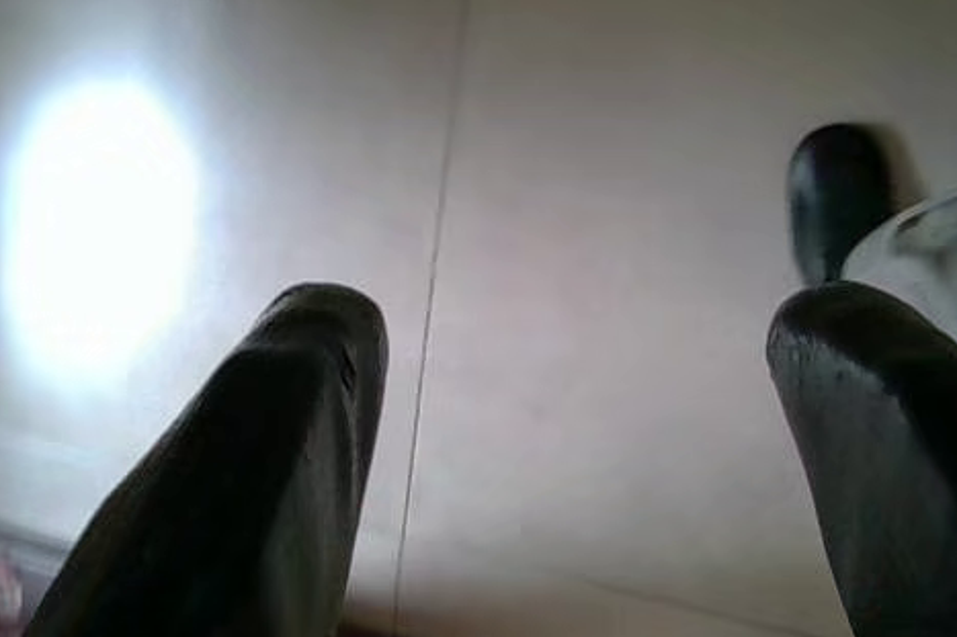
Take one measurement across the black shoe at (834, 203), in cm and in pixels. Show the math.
Physical size ~ 7.7 cm
Opposite edges: (790, 208), (892, 198)
Size in pixels = sqrt((892 - 790)**2 + (208 - 198)**2) = 102 px
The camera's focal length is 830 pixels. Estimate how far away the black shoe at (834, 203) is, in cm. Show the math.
Distance from the camera = focal length * physical size / size in pixels = 830 * 7.7 / 102 = 62.7 cm
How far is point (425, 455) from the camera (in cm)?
72.8
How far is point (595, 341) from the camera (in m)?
0.681
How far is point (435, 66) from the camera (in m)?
0.684
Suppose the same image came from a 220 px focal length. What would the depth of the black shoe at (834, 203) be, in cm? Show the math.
Distance from the camera = focal length * physical size / size in pixels = 220 * 7.7 / 102 = 16.6 cm
